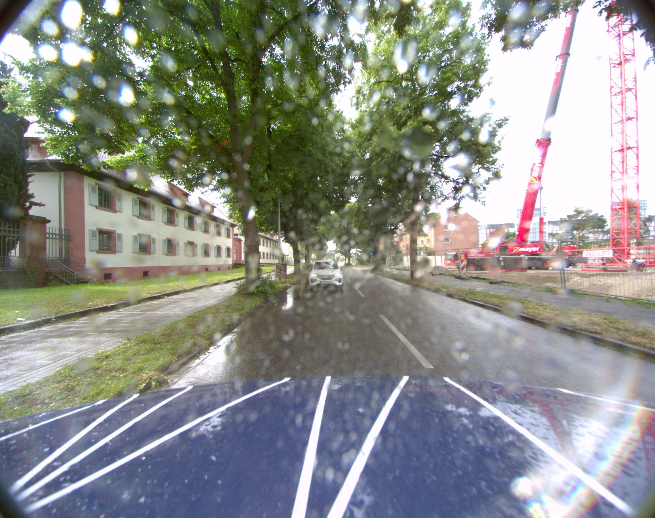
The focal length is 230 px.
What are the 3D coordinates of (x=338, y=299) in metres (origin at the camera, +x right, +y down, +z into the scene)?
(0.38, 1.53, 9.25)

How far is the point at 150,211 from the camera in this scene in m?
19.6

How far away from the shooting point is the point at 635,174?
35.1 m

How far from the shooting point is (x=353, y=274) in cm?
2298

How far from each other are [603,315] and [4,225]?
78.7ft

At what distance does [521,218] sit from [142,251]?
4359cm

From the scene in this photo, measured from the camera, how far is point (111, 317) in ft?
21.3

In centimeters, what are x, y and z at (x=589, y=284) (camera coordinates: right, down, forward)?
(2291, 205, 2024)

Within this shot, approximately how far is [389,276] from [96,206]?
21308 mm

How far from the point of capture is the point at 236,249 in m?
39.0

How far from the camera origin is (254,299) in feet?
27.4

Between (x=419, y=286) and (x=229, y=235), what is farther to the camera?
(x=229, y=235)

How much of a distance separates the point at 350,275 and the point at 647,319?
17.2m

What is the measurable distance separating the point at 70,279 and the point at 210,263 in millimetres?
16250

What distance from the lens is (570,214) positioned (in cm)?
6794

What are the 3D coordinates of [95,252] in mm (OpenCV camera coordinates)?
(-15231, -571, 15008)

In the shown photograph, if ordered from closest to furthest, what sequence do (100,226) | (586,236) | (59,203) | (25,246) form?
(25,246)
(59,203)
(100,226)
(586,236)

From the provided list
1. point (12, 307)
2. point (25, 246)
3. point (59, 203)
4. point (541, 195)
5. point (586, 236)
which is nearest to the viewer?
point (12, 307)

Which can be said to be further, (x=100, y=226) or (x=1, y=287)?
(x=100, y=226)

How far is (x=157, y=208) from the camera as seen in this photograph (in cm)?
2047

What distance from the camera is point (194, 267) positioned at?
25.8 m

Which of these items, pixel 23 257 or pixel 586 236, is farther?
pixel 586 236

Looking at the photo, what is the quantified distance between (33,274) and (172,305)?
10.5 meters
